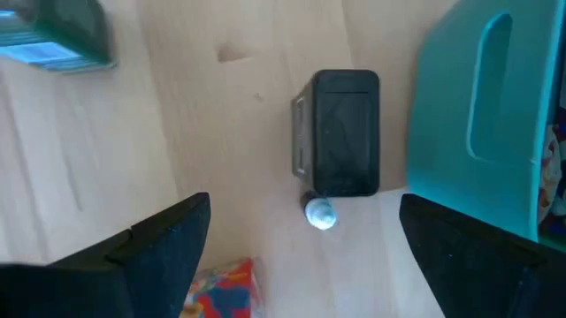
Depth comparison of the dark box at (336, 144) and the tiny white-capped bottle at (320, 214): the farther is the tiny white-capped bottle.
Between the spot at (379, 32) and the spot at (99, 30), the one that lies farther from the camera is the spot at (379, 32).
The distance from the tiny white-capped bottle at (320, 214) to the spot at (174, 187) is 10 cm.
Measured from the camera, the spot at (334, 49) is 21 cm away.
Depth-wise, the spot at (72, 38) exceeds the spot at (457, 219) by 7 cm.
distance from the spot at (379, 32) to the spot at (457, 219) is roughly 17 cm
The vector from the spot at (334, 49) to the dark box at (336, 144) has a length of 11 cm.
